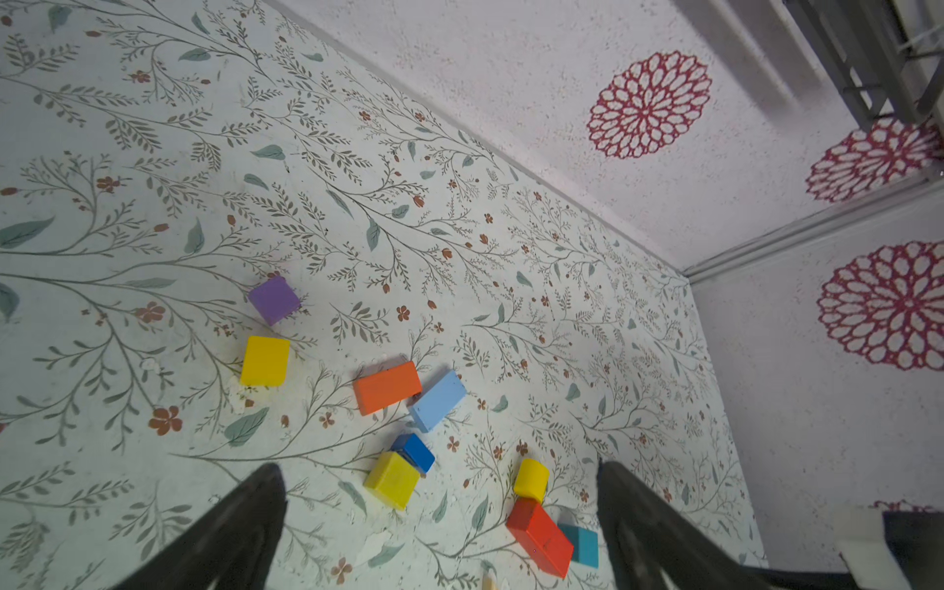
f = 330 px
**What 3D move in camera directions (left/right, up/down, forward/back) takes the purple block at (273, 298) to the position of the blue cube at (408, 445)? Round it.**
Right 5 inches / down 5 inches / back 0 inches

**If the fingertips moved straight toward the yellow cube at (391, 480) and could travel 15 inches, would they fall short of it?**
No

